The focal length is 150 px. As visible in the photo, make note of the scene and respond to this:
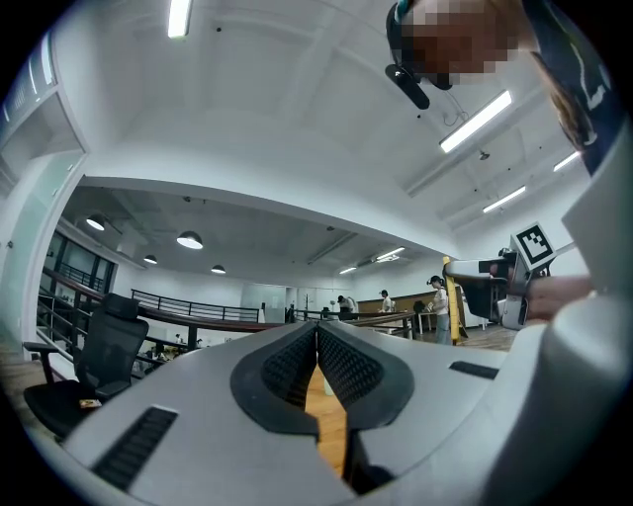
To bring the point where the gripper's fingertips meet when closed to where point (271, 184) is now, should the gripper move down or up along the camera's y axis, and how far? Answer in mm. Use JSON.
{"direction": "up", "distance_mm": 793}

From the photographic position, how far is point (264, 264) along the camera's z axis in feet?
22.242

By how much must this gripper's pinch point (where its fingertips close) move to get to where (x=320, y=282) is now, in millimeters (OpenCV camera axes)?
(206, 1489, 7278)

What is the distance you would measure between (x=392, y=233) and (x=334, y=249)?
3771mm

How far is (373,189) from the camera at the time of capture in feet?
7.727

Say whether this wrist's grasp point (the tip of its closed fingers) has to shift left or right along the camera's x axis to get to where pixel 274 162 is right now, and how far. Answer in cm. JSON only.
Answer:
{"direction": "left", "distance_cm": 53.1}

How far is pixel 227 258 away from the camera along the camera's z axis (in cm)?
615.4

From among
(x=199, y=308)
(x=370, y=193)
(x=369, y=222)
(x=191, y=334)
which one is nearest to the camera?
(x=191, y=334)

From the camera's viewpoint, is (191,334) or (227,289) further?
(227,289)

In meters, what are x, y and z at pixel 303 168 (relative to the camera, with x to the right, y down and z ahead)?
(-0.178, -1.098, 1.815)

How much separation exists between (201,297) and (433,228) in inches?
342.06

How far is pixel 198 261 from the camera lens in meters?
5.668

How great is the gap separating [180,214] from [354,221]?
4.982 meters

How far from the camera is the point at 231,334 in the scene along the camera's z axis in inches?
253.56

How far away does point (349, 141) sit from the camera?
226.0 centimetres

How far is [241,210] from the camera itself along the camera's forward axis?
3629 millimetres

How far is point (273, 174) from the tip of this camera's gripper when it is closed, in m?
1.823

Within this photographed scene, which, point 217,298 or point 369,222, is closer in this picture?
point 369,222

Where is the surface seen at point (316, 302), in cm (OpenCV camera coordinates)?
(1.5, 248.4, 696.5)

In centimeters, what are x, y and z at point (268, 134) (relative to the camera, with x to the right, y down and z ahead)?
(-69.7, -169.6, 178.4)

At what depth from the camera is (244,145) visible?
155.6 cm

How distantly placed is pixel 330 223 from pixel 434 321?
5687 mm

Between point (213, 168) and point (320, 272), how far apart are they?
21.939 feet

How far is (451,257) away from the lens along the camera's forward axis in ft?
10.169

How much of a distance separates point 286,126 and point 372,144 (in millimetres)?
1538

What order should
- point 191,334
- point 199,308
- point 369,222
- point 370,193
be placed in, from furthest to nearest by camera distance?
point 199,308 > point 370,193 > point 369,222 > point 191,334

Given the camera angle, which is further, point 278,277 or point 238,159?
point 278,277
